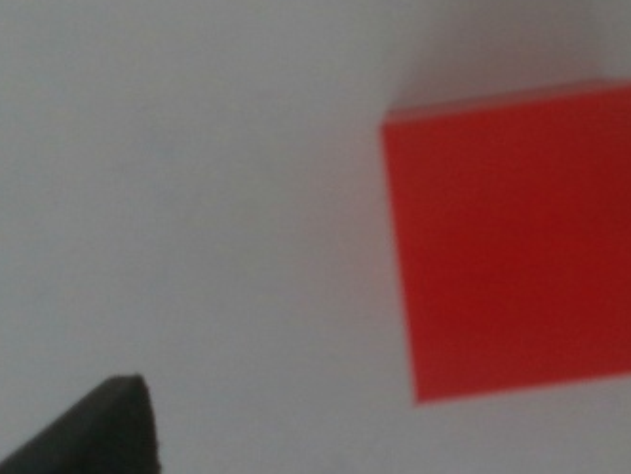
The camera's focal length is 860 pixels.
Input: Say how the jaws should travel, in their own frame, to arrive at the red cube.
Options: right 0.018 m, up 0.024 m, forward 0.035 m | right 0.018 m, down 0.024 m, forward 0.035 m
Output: right 0.018 m, up 0.024 m, forward 0.035 m
